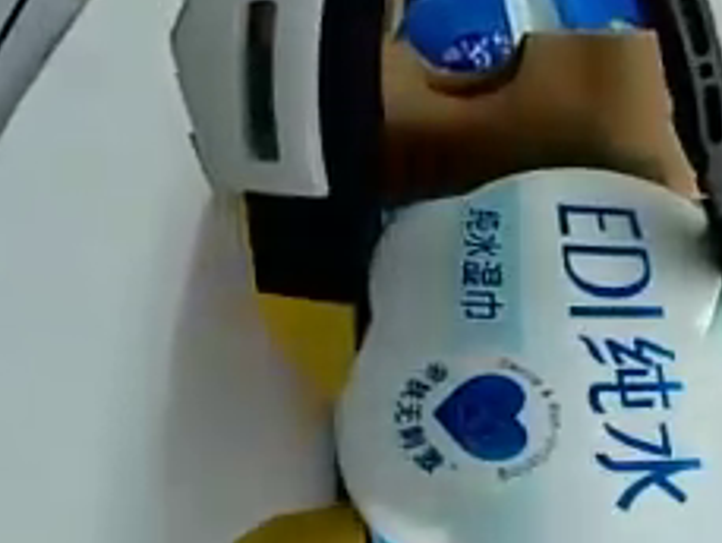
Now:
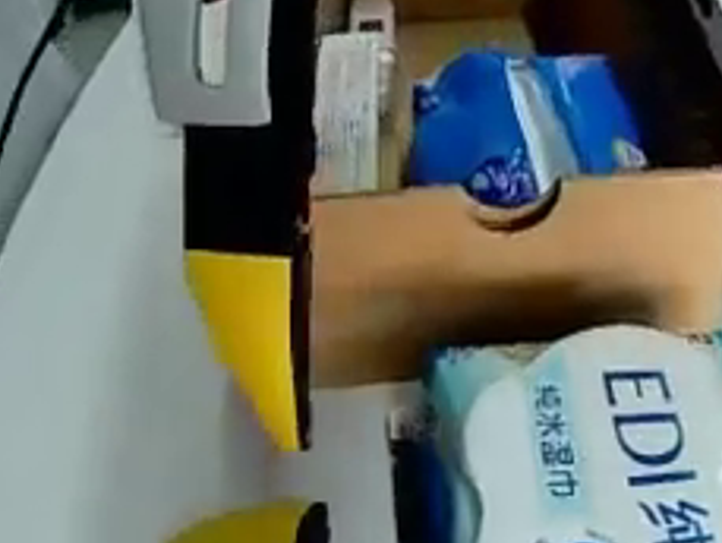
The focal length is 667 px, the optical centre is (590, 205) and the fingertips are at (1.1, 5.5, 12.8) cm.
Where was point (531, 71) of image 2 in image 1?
out of view
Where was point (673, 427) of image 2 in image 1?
[639, 262]
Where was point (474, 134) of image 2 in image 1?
[457, 15]
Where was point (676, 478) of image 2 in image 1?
[635, 313]
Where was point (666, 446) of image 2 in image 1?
[627, 280]
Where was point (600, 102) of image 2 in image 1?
out of view
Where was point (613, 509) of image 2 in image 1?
[543, 340]
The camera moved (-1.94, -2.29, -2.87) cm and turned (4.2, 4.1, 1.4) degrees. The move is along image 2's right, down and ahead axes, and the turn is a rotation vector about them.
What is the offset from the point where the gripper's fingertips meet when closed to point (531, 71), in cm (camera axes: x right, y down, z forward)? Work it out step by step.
Match in image 1: out of view, so can't triangulate
Depth by eye ≈ 29.4 cm
Right of the camera = (x - centre x) × depth / focal length = (531 - 590) × 29.4 / 667 = -2.6 cm
Down from the camera = (y - centre y) × depth / focal length = (71 - 205) × 29.4 / 667 = -5.9 cm
From the fingertips = (right, down, depth) - fingertips = (-2.6, -5.9, 29.4) - (1.1, 5.5, 12.8) = (-3.7, -11.4, 16.6) cm
Would closing now pinch that exact spot? no
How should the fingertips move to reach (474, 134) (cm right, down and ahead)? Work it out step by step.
Match in image 1: (457, 15)
Lens distortion: too large to triangulate
Depth by eye ≈ 25.5 cm
Right of the camera = (x - centre x) × depth / focal length = (474 - 590) × 25.5 / 667 = -4.4 cm
Down from the camera = (y - centre y) × depth / focal length = (134 - 205) × 25.5 / 667 = -2.7 cm
From the fingertips = (right, down, depth) - fingertips = (-4.4, -2.7, 25.5) - (1.1, 5.5, 12.8) = (-5.5, -8.2, 12.7) cm
Would closing now pinch that exact spot? no
